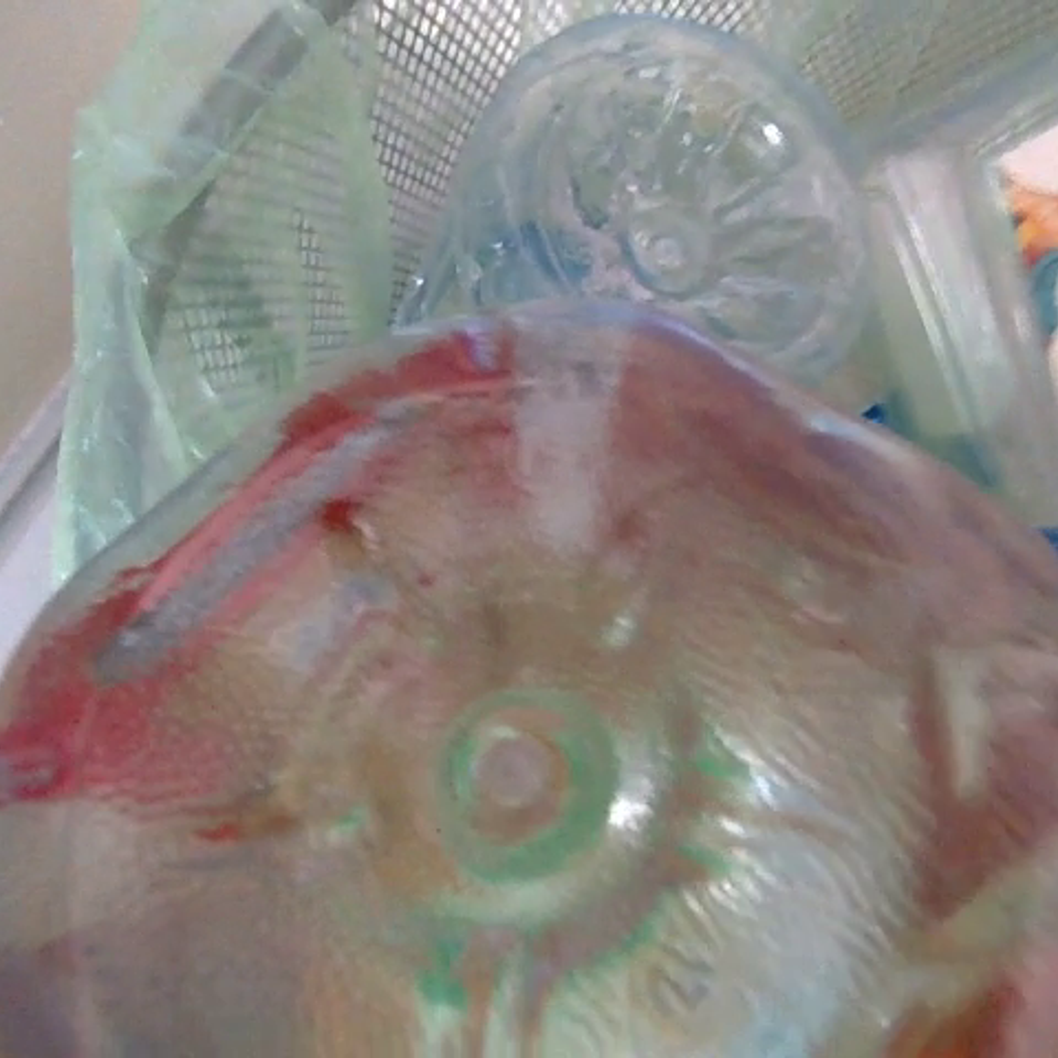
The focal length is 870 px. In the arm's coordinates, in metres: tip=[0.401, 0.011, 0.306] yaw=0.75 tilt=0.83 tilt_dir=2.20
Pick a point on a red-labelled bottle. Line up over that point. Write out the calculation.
Red-labelled bottle: at (534, 772)
Where the gripper would land: (571, 850)
Offset right in the picture ≈ -0.007 m
Offset up in the picture ≈ 0.005 m
Picture right, in the arm's axes = (cos(yaw), sin(yaw)) = (cos(0.75), sin(0.75)) = (0.732, 0.682)
Picture up, in the arm's axes = (-sin(yaw), cos(yaw)) = (-0.682, 0.732)
Move = offset right × picture right + offset up × picture up = -0.007 × (0.732, 0.682) + 0.005 × (-0.682, 0.732) = (-0.009, -0.001) m
Goal = tip + move = (0.401, 0.011) + (-0.009, -0.001) = (0.392, 0.010) m
Distance to move = √((-0.009)² + (-0.001)²) = 0.009 m
Lined up to begin with (within 0.02 m)? 0.009 < 0.02, so yes
